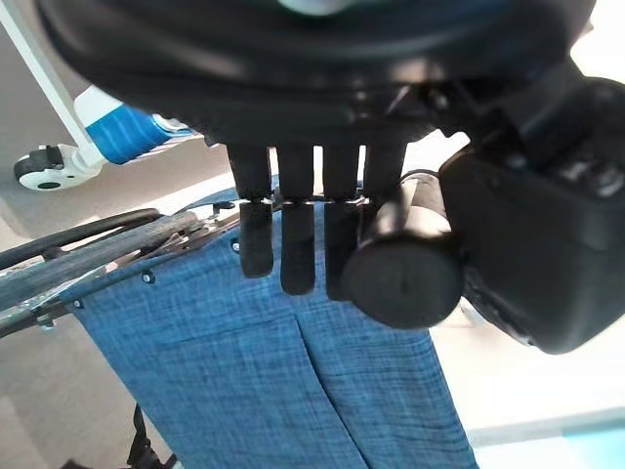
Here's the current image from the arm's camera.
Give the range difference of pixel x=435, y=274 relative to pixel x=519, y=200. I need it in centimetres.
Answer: Roughly 2.1 centimetres farther from the camera.
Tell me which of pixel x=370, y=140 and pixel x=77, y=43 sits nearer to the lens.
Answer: I'd say pixel x=77, y=43.
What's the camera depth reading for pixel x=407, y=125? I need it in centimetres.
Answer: About 7.5 centimetres.
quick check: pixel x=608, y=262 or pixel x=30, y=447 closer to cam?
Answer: Going with pixel x=608, y=262.
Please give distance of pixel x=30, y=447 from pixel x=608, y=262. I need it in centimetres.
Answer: It comes to 83.4 centimetres.
